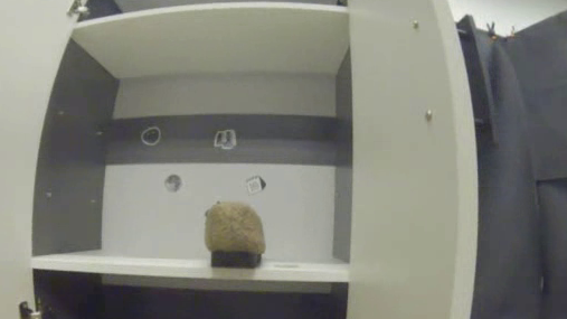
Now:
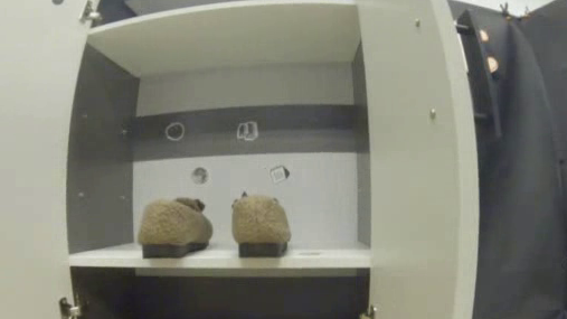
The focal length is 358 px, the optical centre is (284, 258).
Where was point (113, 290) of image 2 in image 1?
[77, 297]
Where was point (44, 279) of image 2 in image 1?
[5, 280]
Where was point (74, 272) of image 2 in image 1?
[37, 275]
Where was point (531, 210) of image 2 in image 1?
[507, 230]
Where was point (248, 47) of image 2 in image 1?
[233, 53]
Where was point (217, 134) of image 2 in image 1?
[194, 141]
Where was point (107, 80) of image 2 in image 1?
[87, 79]
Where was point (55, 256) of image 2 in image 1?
[18, 257]
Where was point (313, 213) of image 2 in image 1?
[288, 225]
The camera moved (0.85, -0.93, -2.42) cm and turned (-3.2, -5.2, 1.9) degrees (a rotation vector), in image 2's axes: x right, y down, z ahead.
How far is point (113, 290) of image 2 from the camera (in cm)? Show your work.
In image 1: (77, 297)
Lens distortion: too large to triangulate
Depth by eye ≈ 63.7 cm
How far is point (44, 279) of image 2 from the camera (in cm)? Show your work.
In image 1: (5, 280)
Lens distortion: too large to triangulate
Depth by eye ≈ 42.9 cm
